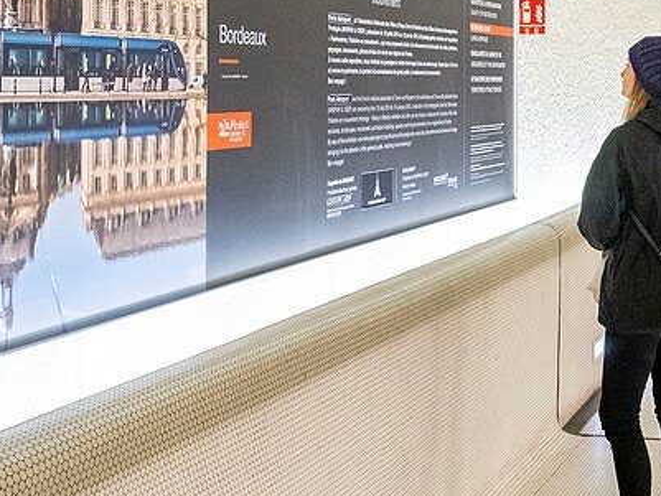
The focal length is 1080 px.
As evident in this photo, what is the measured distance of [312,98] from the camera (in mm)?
2646

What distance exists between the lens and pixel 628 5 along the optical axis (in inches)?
209

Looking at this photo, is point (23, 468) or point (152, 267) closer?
point (23, 468)

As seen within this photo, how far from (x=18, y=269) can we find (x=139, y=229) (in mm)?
292

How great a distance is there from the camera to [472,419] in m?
3.36

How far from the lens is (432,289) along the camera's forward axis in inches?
116

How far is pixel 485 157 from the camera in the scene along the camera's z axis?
12.1 feet

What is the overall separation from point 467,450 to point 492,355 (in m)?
0.34

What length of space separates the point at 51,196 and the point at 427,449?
149cm

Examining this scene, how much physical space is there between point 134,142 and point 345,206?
0.84 metres

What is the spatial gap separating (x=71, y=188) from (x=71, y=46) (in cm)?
25

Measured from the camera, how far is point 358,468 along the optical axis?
270cm

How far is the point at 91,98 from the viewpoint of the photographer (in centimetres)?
202

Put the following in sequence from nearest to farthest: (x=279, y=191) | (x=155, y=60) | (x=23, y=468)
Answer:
(x=23, y=468), (x=155, y=60), (x=279, y=191)

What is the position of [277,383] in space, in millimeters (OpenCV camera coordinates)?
(-101, 280, 2324)

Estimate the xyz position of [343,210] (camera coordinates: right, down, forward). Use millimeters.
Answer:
(40, -99, 2841)

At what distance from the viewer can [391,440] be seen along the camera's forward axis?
9.37 feet

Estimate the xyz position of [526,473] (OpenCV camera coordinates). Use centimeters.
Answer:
(69, 79, 378)

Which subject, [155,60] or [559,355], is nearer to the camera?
[155,60]

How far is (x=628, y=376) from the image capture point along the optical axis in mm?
2886

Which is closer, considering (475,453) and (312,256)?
(312,256)

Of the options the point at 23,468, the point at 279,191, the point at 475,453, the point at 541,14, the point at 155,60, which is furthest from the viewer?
the point at 541,14

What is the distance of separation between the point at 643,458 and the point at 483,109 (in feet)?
4.30
